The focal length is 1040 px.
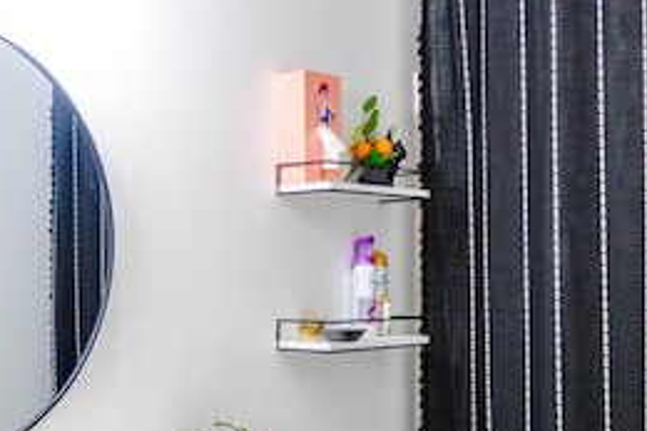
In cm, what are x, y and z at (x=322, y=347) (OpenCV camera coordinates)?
(0, 29, 225)

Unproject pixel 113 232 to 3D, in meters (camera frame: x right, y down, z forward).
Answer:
(-0.40, 0.03, 1.95)

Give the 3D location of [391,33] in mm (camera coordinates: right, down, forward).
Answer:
(170, -456, 2705)

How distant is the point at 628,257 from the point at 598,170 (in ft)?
0.68

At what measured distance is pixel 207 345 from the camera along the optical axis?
214cm

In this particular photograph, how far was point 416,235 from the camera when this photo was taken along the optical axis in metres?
2.71

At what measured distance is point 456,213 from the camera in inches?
102

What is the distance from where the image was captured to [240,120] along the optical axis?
7.38 ft

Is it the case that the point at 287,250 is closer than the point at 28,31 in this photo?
No

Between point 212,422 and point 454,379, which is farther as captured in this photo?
point 454,379

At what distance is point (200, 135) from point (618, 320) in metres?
1.00

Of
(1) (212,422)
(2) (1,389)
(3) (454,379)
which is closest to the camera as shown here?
(2) (1,389)

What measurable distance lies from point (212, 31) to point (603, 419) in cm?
120

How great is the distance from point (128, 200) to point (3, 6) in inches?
16.8

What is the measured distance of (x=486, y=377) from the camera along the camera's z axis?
251 cm

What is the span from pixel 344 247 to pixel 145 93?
0.69 meters

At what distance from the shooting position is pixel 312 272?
7.93ft

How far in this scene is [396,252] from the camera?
2663 mm

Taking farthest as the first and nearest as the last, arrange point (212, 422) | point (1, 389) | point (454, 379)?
point (454, 379), point (212, 422), point (1, 389)

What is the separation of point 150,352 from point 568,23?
121 cm

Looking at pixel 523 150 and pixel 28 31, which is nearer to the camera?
pixel 28 31

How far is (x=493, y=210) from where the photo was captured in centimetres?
253

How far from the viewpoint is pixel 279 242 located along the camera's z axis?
2.34 metres
